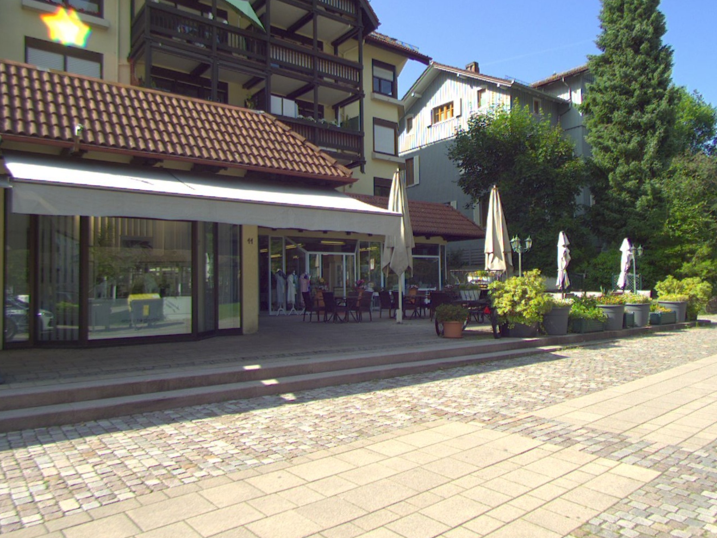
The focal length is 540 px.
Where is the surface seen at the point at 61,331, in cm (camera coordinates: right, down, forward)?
(-537, 107, 969)

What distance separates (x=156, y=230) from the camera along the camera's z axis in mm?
10279

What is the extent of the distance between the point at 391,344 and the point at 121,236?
524cm

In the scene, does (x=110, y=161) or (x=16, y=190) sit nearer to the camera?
(x=16, y=190)

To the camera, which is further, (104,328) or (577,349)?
(577,349)

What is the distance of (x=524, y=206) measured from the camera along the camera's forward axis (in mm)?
24974

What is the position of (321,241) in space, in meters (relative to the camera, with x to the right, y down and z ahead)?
(-1.49, -1.05, 21.77)

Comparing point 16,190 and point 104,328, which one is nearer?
point 16,190

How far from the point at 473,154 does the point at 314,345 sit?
18270mm

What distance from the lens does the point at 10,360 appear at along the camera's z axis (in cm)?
750

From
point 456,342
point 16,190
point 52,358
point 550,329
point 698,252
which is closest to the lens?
point 16,190

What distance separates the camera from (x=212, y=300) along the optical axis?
422 inches

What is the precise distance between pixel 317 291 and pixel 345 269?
4695mm

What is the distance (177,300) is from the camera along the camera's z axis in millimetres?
9795

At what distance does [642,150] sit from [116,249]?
22768 millimetres

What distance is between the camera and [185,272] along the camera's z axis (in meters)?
10.5

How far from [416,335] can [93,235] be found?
21.5 ft

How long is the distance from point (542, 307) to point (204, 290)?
6.86 meters

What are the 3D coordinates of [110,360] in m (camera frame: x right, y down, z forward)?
(-3.53, 1.25, 7.62)

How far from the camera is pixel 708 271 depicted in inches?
788

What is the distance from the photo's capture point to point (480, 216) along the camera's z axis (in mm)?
30042

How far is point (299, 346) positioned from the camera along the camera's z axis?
30.8 feet

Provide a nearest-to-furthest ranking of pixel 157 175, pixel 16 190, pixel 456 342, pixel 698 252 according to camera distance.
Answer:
pixel 16 190 → pixel 157 175 → pixel 456 342 → pixel 698 252
